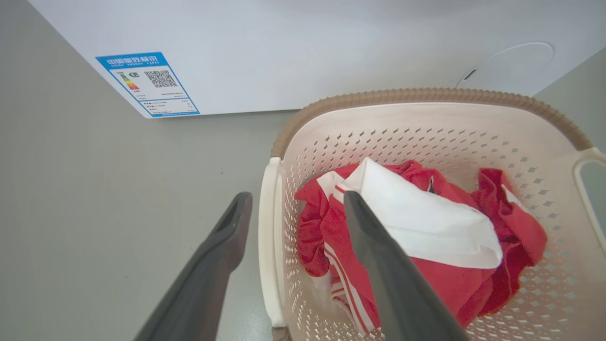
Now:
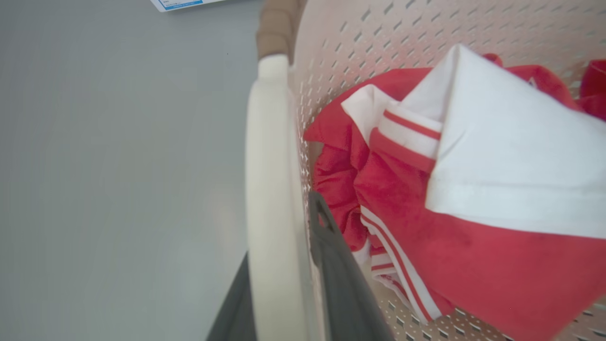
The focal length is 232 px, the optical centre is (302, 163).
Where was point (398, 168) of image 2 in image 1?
[342, 217]
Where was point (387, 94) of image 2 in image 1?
[341, 177]
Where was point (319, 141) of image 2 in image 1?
[304, 200]
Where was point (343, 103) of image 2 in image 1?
[317, 179]
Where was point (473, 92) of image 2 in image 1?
[373, 178]
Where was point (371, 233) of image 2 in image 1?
[331, 263]
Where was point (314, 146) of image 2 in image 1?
[301, 203]
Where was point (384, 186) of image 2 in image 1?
[335, 228]
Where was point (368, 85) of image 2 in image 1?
[332, 171]
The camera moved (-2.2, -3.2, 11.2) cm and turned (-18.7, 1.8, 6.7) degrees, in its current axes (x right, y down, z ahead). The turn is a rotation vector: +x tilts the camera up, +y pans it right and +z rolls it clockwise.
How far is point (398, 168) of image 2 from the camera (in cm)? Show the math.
Same point in image 1: (342, 217)
Lens distortion: small
Corrected for the turn = (342, 217) rotated by (18.7, -1.8, -6.7) degrees = (335, 136)
Shift in x = 335 - 398 = -63 px
Pixels from centre = 335 - 302 = 33 px
Depth = (focal length · move right - pixels from centre · move ahead) / shift = (232 · (-2.2) - 33 · 11.2) / (-63) = (-510.4 - 369.6) / (-63) = -880 / (-63) = 14.0 cm
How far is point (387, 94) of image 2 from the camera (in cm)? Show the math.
Same point in image 1: (341, 177)
Lens distortion: small
Corrected for the turn = (341, 177) rotated by (18.7, -1.8, -6.7) degrees = (332, 96)
Shift in x = 332 - 387 = -55 px
Pixels from centre = 332 - 302 = 30 px
Depth = (focal length · move right - pixels from centre · move ahead) / shift = (232 · (-2.2) - 30 · 11.2) / (-55) = (-510.4 - 336) / (-55) = -846.4 / (-55) = 15.4 cm
